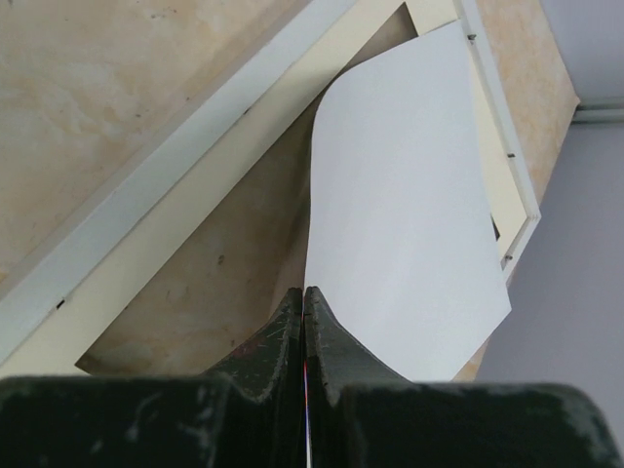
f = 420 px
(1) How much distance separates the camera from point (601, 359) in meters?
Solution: 0.474 m
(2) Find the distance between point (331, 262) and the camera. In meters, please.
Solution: 0.298 m
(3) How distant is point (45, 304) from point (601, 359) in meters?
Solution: 0.546 m
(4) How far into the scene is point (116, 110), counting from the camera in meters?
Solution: 0.206 m
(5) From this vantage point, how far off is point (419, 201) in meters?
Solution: 0.336 m
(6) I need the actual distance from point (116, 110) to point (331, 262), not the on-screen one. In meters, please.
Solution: 0.164 m
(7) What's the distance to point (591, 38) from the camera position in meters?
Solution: 0.491 m
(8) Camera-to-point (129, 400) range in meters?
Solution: 0.032 m
